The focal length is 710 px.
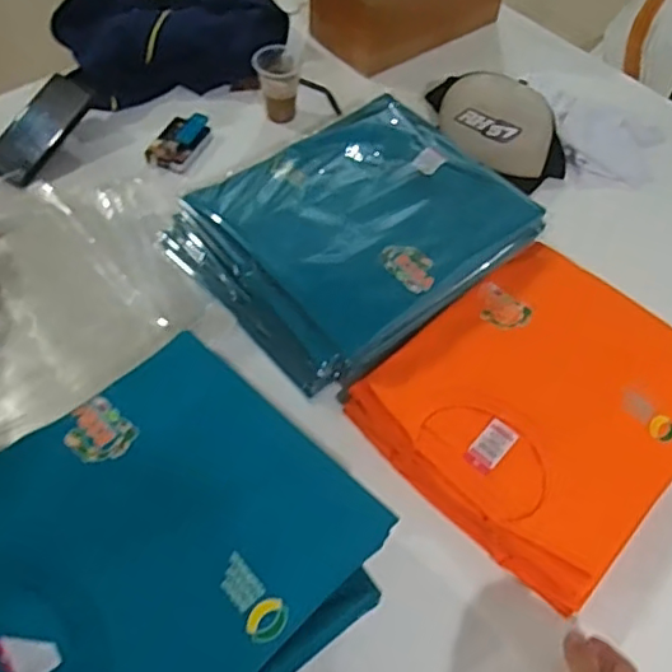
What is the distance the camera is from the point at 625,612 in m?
0.67

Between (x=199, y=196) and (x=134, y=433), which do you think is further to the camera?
(x=199, y=196)

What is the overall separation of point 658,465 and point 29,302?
69.7 centimetres

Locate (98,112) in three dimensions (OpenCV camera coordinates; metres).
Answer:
(-0.332, -0.313, 0.995)

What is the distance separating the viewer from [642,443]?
698 mm

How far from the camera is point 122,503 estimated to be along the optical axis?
0.60m

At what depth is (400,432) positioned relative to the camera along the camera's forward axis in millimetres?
712

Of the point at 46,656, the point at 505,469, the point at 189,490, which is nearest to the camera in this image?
the point at 46,656

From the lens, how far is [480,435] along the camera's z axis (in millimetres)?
714

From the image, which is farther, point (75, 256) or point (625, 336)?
point (75, 256)

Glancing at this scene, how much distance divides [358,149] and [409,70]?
1.047 ft

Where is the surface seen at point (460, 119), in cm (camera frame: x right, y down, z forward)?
(17.1, -29.8, 95.9)

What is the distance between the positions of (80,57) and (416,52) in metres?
0.50

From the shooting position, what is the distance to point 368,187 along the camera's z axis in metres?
0.83

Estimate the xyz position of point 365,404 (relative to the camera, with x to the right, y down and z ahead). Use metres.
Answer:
(0.030, 0.068, 0.721)

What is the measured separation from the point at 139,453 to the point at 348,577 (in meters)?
0.20

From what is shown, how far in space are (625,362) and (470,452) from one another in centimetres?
20.2

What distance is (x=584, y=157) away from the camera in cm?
97.6

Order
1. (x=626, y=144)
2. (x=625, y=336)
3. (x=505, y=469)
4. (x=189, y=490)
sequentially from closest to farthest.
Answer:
(x=189, y=490) < (x=505, y=469) < (x=625, y=336) < (x=626, y=144)

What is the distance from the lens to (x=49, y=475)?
60.5 cm

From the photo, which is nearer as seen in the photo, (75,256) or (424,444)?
(424,444)

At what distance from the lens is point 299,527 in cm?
58.4

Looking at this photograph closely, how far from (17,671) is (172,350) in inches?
11.04
